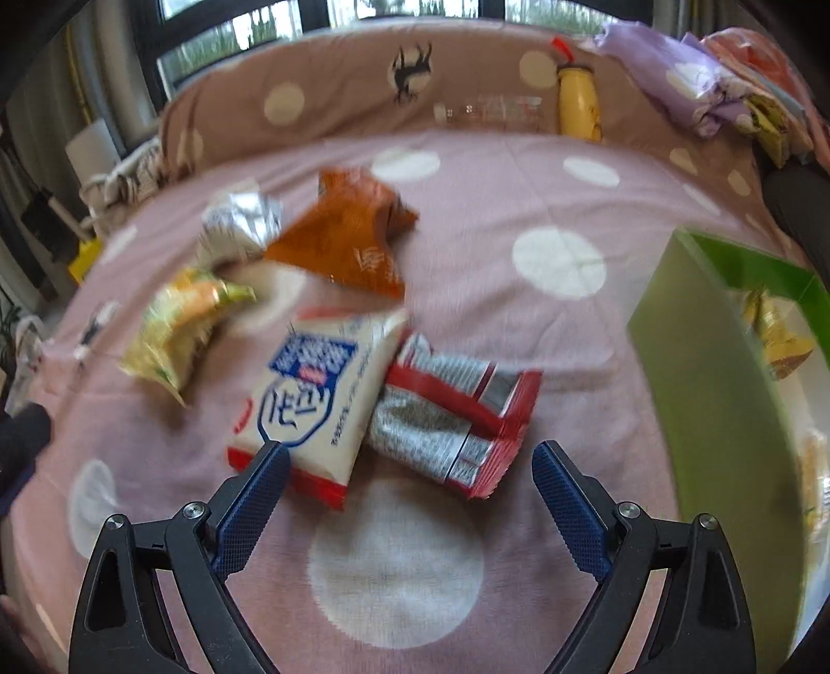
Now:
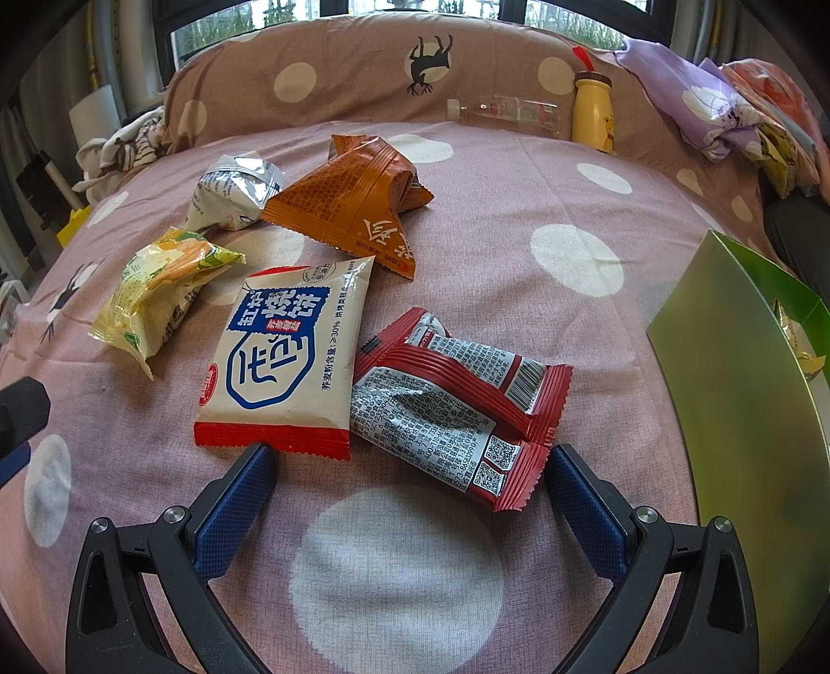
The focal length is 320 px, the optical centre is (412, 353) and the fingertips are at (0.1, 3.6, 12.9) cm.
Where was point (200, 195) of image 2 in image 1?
[206, 236]
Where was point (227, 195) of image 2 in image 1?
[232, 236]
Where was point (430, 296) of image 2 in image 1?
[418, 314]
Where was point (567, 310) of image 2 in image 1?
[545, 315]
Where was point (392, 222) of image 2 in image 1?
[380, 248]
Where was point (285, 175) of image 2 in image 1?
[283, 206]
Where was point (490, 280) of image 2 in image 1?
[473, 293]
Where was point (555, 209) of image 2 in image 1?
[538, 213]
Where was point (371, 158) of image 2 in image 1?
[355, 197]
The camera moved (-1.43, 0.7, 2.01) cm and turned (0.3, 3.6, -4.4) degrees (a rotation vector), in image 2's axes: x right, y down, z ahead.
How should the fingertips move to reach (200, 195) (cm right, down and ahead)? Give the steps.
In image 1: (206, 236)
Lens distortion: too large to triangulate
Depth by eye ≈ 15.0 cm
Right of the camera ≈ -13.3 cm
Down from the camera ≈ -9.9 cm
From the fingertips = (right, down, depth) - fingertips = (-13.3, -9.9, 15.0) - (0.1, 3.6, 12.9) = (-13.4, -13.5, 2.1) cm
Between the fingers? no
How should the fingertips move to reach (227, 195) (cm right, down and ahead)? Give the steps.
In image 1: (232, 236)
Lens distortion: too large to triangulate
Depth by eye ≈ 15.1 cm
Right of the camera ≈ -11.1 cm
Down from the camera ≈ -9.5 cm
From the fingertips = (right, down, depth) - fingertips = (-11.1, -9.5, 15.1) - (0.1, 3.6, 12.9) = (-11.2, -13.1, 2.2) cm
Between the fingers? no
